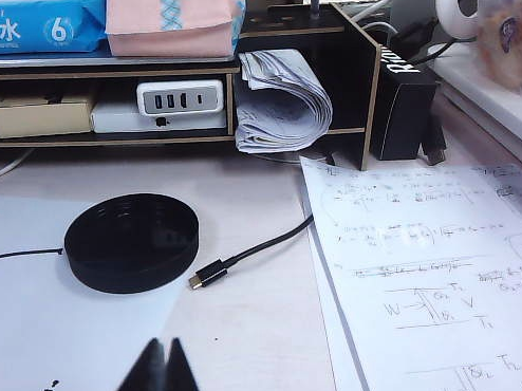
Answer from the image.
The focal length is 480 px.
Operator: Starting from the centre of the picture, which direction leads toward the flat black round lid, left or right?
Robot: left
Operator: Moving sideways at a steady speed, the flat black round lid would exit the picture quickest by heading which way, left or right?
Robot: left
